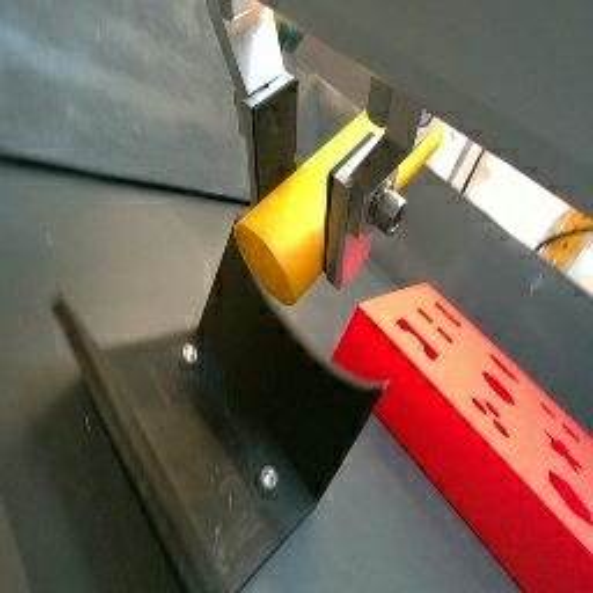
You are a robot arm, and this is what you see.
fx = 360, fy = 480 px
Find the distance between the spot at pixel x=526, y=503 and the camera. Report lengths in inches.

9.9

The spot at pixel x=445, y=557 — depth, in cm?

24.0

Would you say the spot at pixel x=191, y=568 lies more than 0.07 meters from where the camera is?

yes

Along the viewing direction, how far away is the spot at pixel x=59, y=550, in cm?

13.6

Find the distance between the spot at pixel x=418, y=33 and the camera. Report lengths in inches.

2.5

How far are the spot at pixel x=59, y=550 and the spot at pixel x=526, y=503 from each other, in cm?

28.2

